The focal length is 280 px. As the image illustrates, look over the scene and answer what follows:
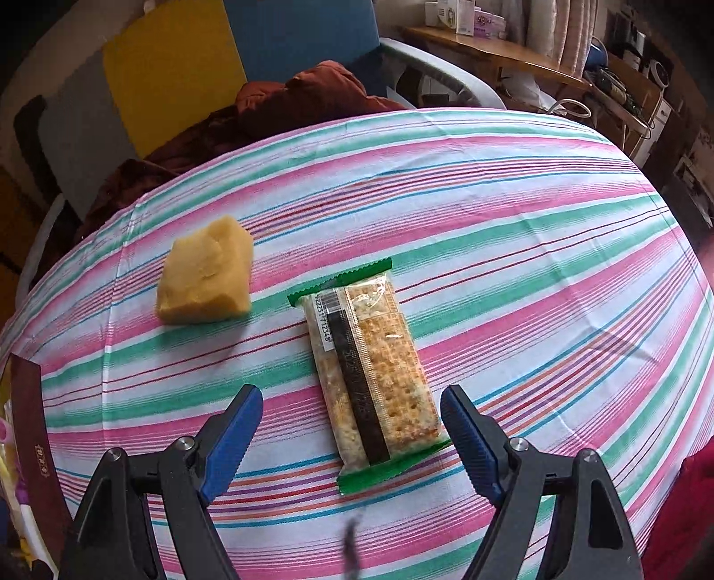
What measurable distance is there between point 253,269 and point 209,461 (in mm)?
139

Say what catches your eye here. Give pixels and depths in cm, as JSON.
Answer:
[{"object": "striped cloth", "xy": [513, 232], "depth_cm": 17.5}, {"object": "cracker pack", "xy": [371, 379], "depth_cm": 12.7}, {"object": "sponge", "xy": [207, 277], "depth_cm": 14.6}]

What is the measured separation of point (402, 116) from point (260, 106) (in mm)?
187

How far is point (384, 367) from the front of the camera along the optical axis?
0.129 metres

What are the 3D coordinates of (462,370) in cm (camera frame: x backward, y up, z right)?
(-14.0, -3.3, 6.2)

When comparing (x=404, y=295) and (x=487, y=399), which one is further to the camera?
(x=404, y=295)

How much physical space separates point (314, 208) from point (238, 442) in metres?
0.169

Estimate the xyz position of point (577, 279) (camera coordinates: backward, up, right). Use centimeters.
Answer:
(-15.4, 2.4, 17.0)

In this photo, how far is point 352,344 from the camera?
135 mm

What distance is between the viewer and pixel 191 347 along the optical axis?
0.160 m

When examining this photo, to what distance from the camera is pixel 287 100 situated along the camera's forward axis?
257 millimetres

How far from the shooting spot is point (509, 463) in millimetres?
64

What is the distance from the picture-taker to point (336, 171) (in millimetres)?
214

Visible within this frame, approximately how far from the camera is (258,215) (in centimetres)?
20.1

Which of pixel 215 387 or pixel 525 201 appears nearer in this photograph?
pixel 215 387

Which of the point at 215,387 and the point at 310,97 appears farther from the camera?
the point at 310,97

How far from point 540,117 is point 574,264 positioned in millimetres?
292

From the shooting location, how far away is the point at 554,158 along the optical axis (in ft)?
0.696
